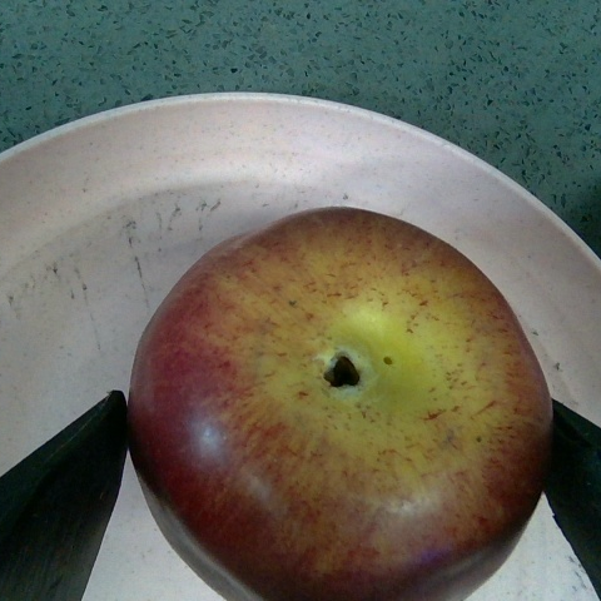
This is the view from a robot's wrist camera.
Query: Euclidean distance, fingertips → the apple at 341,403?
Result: 3 cm
